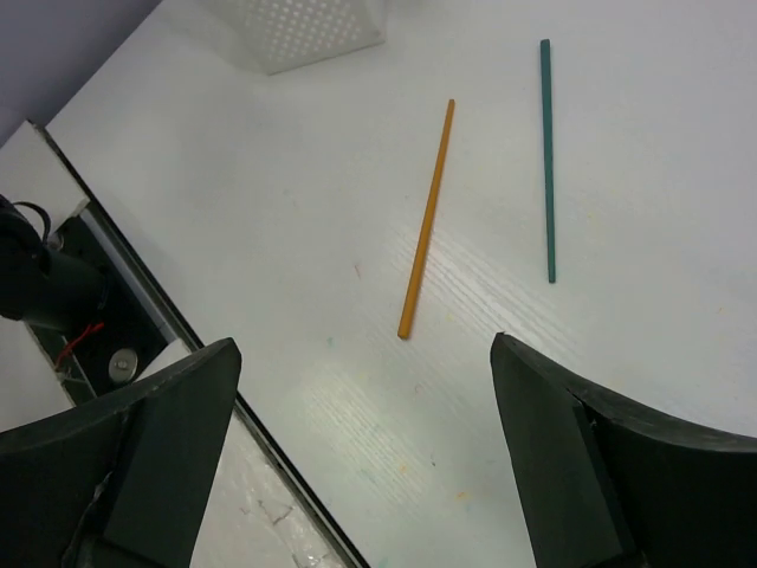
**Question:** If the orange stick at (416, 277) got shoved toward the teal stick at (545, 42), would it move to the right from the camera's view? Return JSON.
**Answer:** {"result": "yes"}

**Question:** Viewing the camera frame through a mirror by mistake, on which side of the gripper would the teal stick at (545, 42) seem to be, right or left? Return JSON.
**Answer:** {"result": "left"}

**Question:** With a dark bar growing down from the image's top, would the orange stick at (416, 277) stay uncovered longer than the teal stick at (545, 42)? Return JSON.
**Answer:** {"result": "yes"}

**Question:** After rotating the image 180 degrees, would the teal stick at (545, 42) be shown lower than the orange stick at (416, 277)? Return JSON.
**Answer:** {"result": "yes"}

